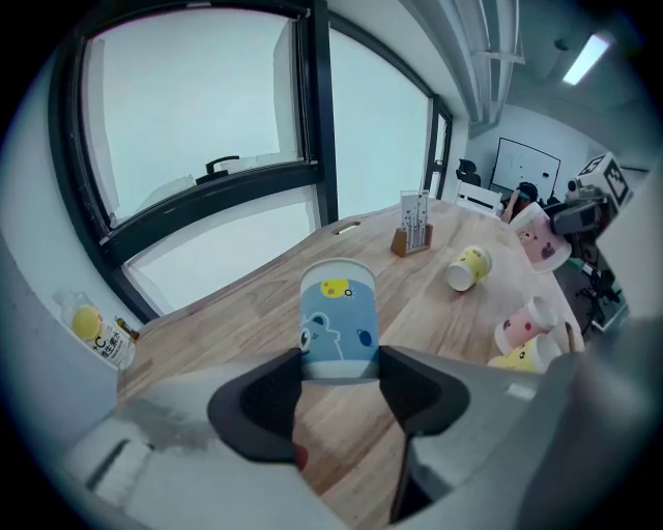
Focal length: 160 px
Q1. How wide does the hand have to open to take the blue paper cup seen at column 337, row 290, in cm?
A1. Around 5.0 centimeters.

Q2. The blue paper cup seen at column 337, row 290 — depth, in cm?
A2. Around 10.2 centimeters.

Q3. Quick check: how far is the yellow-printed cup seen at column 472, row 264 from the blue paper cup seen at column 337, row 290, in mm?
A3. Around 274 millimeters.

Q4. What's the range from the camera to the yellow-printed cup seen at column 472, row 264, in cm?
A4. Around 22.6 centimeters.

